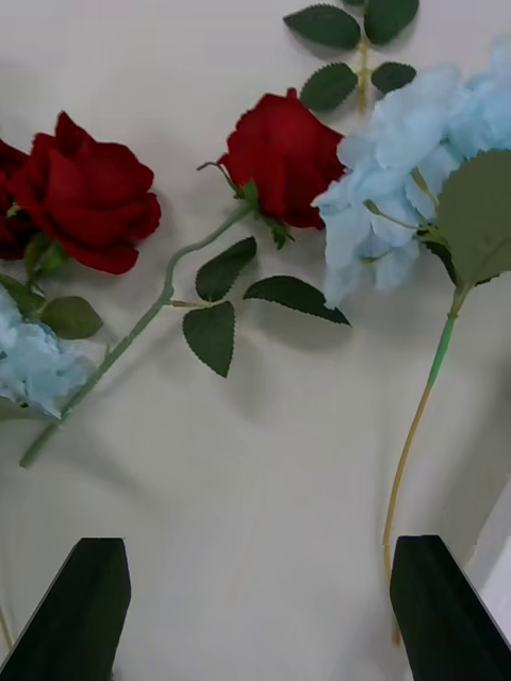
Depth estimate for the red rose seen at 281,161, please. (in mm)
Roughly 232 millimeters.

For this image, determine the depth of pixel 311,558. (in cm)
26.2 centimeters, roughly.

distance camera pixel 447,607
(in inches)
It's 3.4 inches away.

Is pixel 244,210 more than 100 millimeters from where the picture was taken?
Yes.

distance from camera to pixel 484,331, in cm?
25.8 centimeters, roughly.

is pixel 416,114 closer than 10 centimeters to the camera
No.

